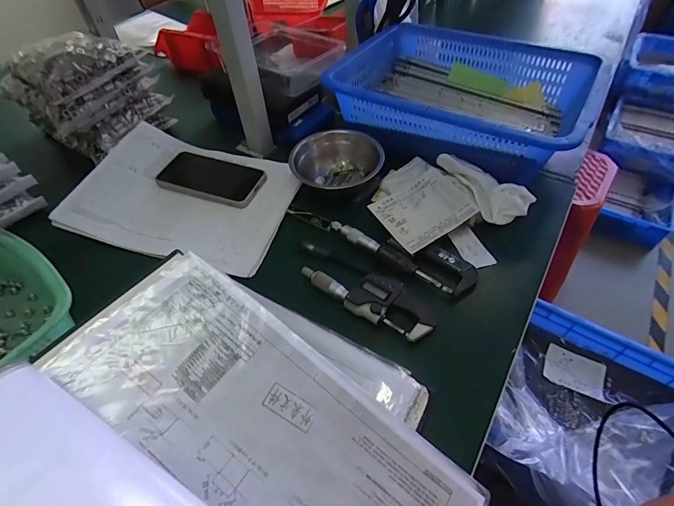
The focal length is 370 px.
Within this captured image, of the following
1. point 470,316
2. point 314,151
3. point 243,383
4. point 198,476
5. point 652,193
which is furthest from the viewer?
point 652,193

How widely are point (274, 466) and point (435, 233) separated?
301 mm

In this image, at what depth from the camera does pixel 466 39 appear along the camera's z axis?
0.590 m

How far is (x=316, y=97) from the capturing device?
59.5 cm

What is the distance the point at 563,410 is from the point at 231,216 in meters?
0.663

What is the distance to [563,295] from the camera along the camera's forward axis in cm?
133.3

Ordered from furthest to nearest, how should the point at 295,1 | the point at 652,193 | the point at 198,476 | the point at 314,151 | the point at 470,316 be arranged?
1. the point at 652,193
2. the point at 295,1
3. the point at 314,151
4. the point at 470,316
5. the point at 198,476

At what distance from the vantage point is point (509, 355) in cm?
36.3

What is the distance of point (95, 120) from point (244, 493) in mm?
553

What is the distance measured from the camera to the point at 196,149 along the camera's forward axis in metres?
0.580

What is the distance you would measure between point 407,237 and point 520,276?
0.449ft

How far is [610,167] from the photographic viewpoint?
976mm

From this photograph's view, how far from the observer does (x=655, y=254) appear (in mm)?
1226

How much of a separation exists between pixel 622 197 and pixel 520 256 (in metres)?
1.250

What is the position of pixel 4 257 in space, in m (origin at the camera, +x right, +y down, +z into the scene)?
(-0.398, 0.006, 0.441)

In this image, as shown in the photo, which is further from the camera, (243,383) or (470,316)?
(470,316)

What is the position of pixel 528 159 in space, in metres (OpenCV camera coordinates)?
(0.228, -0.112, 0.437)

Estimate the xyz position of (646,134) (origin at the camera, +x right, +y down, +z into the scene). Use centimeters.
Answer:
(112.0, -42.8, 133.3)

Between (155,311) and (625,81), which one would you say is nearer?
(155,311)

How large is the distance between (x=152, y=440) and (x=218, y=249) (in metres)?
0.257

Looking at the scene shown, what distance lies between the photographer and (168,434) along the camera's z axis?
0.829ft

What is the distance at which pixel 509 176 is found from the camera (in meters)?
0.473
